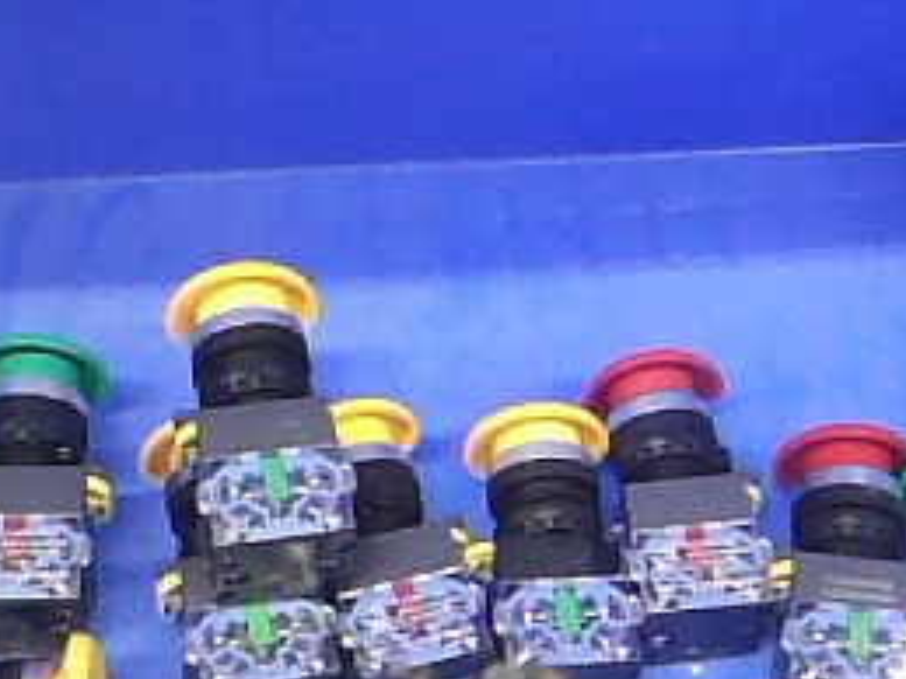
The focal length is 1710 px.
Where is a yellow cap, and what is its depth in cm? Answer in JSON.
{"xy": [246, 281], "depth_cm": 42.5}
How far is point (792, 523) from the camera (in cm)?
44.5
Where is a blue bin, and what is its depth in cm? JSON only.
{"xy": [862, 19], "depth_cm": 50.8}
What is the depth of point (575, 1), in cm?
49.1
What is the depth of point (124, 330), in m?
0.49
